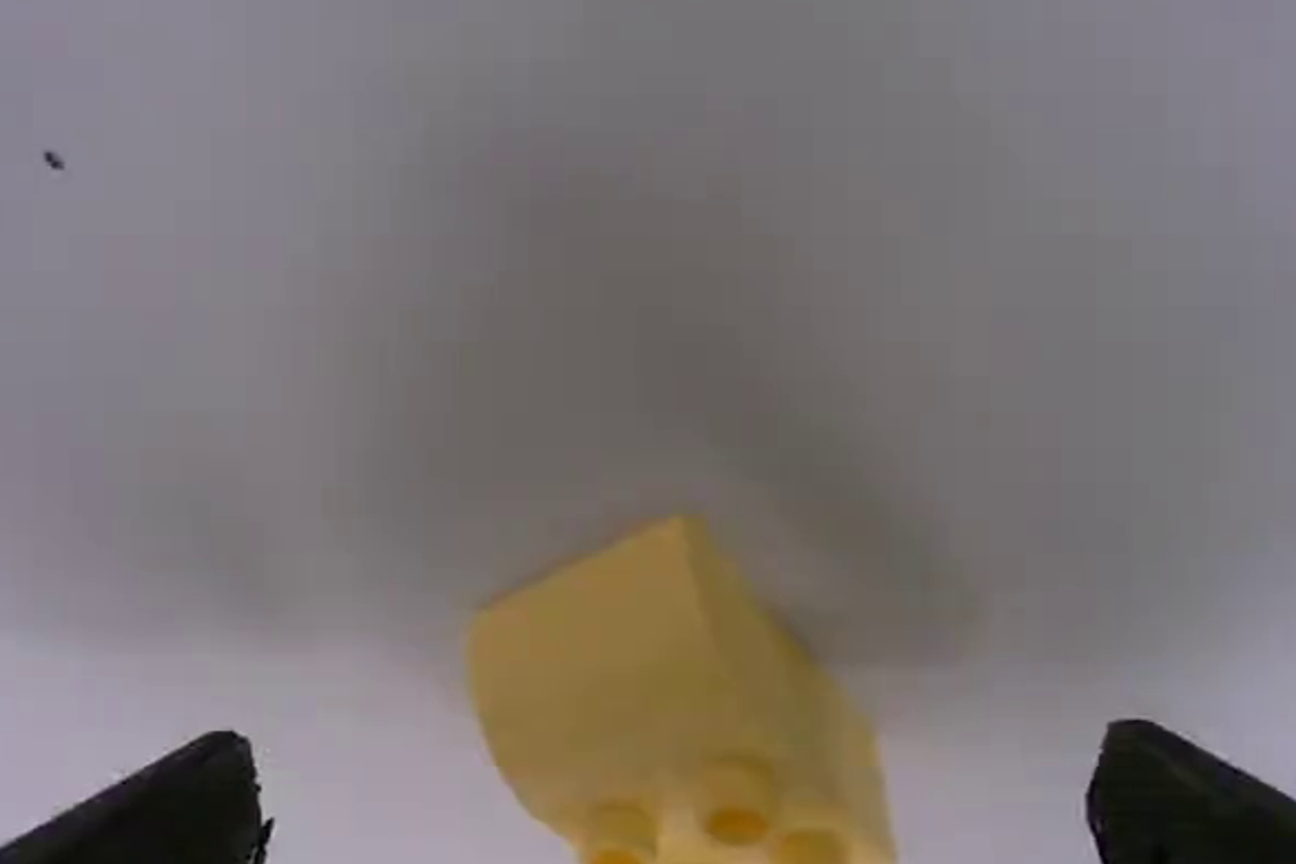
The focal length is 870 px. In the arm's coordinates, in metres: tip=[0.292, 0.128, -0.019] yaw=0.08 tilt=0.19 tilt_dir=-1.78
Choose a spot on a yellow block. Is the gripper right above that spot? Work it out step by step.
Yellow block: at (659, 723)
Spot straight below the gripper: (680, 776)
Offset right in the image: about -0.002 m
Offset up in the image: about 0.007 m
Image right, in the arm's axes = (cos(yaw), sin(yaw)) = (cos(0.08), sin(0.08)) = (0.997, 0.080)
Image up, in the arm's axes = (-sin(yaw), cos(yaw)) = (-0.080, 0.997)
Move = offset right * image right + offset up * image up = -0.002 * (0.997, 0.080) + 0.007 * (-0.080, 0.997) = (-0.003, 0.007) m
Goal = tip + move = (0.292, 0.128) + (-0.003, 0.007) = (0.289, 0.135) m
Distance to move = sqrt((-0.003)^2 + 0.007^2) = 0.008 m
Lined up (within 0.02 m)? 0.008 < 0.02, so yes
